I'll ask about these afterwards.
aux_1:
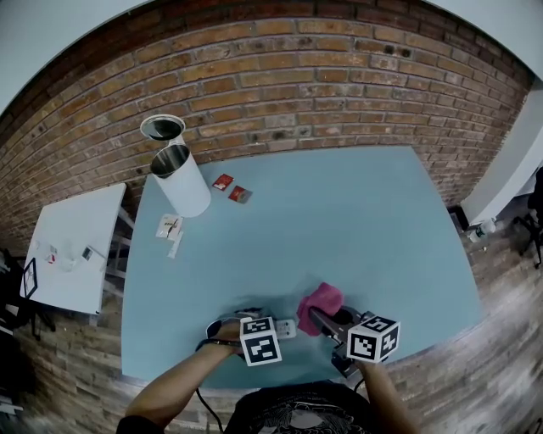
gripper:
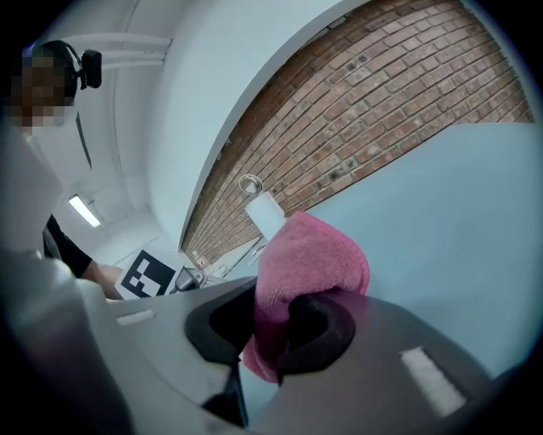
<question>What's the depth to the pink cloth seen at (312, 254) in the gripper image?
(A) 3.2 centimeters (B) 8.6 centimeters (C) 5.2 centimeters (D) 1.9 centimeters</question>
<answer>B</answer>
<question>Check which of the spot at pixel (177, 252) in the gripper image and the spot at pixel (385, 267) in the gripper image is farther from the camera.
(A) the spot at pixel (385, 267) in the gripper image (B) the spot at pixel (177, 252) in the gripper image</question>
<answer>B</answer>
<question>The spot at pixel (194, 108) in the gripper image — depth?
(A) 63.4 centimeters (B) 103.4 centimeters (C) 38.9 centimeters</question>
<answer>A</answer>
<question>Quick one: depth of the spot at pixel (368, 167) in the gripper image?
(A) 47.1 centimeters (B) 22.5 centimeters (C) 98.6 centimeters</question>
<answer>A</answer>
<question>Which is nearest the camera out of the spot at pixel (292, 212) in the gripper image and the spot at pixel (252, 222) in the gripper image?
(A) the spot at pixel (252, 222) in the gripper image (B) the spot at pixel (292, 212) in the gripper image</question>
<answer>B</answer>
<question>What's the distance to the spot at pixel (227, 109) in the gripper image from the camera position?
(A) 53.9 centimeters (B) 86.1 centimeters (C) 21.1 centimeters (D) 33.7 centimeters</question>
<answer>A</answer>
